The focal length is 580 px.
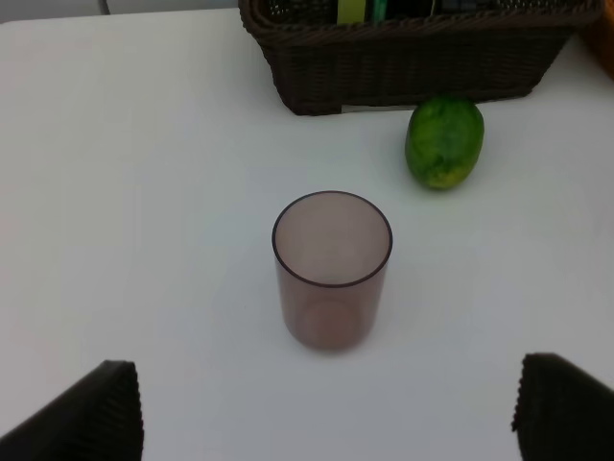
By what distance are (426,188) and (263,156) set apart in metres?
0.145

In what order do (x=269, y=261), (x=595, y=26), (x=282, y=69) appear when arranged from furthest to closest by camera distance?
(x=595, y=26), (x=282, y=69), (x=269, y=261)

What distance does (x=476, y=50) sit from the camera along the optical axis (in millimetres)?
496

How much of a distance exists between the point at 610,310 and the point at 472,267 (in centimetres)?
9.8

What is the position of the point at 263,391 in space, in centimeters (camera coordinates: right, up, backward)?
(-2.8, -10.9, -38.9)

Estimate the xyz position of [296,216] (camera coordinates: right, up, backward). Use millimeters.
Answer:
(-5, 7, -360)

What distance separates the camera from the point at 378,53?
19.31 inches

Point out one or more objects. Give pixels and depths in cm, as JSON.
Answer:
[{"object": "green fruit", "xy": [444, 142], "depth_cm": 44.8}, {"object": "purple-brown cup", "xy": [333, 270], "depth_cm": 38.9}]

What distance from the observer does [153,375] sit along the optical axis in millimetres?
397

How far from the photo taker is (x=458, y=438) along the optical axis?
0.369 m

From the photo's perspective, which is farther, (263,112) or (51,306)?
(263,112)

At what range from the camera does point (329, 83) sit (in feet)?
1.691

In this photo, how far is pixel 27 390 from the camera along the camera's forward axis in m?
0.392

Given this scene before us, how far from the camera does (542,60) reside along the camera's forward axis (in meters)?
0.511

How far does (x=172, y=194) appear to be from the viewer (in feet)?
1.613

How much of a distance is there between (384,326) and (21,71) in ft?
1.457

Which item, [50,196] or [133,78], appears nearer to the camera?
[50,196]

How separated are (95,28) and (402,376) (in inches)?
19.23
